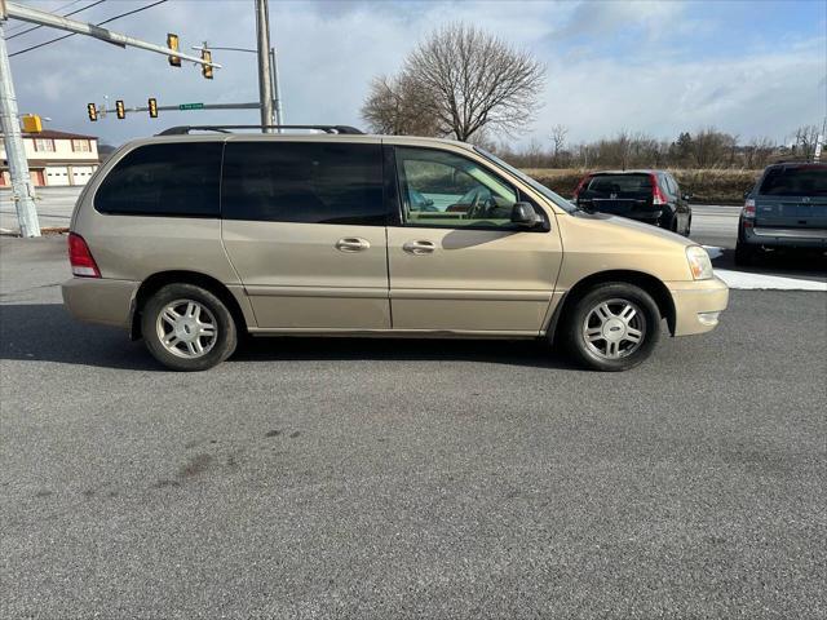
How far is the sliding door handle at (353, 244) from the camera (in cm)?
446.9
